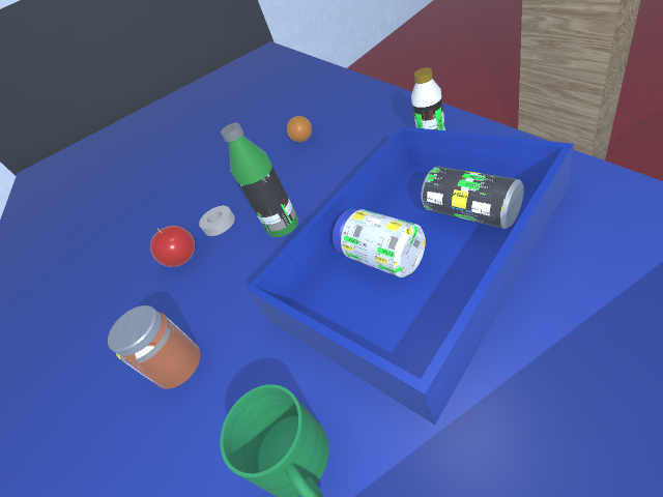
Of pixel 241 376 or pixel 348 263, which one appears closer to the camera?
pixel 241 376

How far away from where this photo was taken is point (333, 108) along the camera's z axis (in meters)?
0.948

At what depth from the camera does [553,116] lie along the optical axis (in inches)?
65.67

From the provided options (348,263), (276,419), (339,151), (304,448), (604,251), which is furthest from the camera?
(339,151)

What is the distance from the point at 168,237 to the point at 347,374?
1.304 ft

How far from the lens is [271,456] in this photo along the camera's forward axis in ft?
1.325

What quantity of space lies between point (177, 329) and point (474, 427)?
37.0 cm

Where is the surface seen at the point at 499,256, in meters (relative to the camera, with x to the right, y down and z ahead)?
(0.178, 0.008, 0.402)

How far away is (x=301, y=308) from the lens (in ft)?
1.746

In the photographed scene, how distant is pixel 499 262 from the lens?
39.7cm

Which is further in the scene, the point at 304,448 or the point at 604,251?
the point at 604,251

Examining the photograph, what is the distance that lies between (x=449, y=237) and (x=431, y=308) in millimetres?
121

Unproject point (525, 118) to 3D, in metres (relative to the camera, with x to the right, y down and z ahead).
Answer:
(0.926, -0.620, 1.809)

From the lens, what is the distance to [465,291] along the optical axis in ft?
1.540

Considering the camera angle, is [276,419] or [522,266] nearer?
[276,419]

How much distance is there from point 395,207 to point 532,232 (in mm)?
217

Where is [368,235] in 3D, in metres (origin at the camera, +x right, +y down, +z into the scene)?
(0.048, -0.017, 0.493)

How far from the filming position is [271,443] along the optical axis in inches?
16.25

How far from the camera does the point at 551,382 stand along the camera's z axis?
37.3 centimetres

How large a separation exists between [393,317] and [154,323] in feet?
0.953

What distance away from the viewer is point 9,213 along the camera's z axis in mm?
1137

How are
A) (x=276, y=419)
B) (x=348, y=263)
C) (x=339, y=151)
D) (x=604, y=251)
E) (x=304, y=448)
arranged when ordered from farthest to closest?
(x=339, y=151) → (x=348, y=263) → (x=604, y=251) → (x=276, y=419) → (x=304, y=448)

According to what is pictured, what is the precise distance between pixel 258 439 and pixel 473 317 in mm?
262
